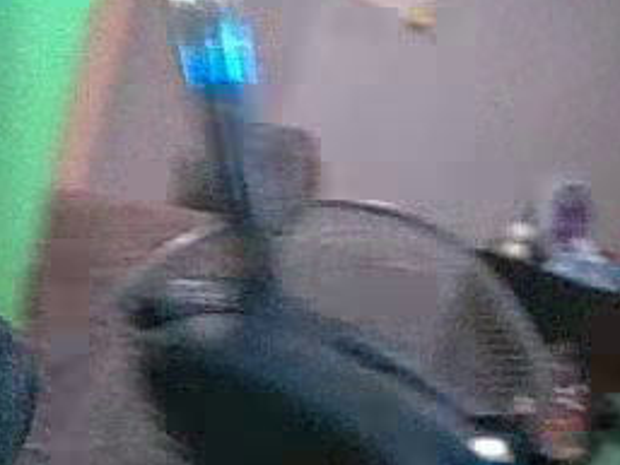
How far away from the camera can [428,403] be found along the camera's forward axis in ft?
0.418

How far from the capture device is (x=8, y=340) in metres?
0.096

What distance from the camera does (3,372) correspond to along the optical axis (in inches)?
3.64

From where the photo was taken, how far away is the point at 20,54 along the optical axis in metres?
0.326

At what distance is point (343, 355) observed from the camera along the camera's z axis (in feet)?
0.423

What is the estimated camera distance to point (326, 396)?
0.408 ft
